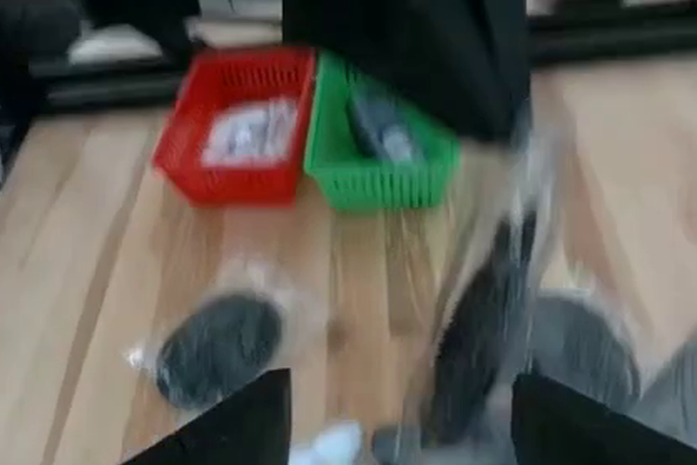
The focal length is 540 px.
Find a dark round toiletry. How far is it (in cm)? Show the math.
Position in the image: (221, 347)
Endpoints: (169, 400), (268, 301)
Apparent span = √((268 − 169)² + (400 − 301)²) = 140 px
Actual span ≈ 9.6 cm
Distance from the camera = focal length × actual span / apparent span = 540 × 9.6 / 140 = 37.0 cm
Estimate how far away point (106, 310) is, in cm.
41.4
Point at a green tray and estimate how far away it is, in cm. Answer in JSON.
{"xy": [366, 184], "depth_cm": 40.9}
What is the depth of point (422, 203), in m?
0.427
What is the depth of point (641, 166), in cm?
43.9
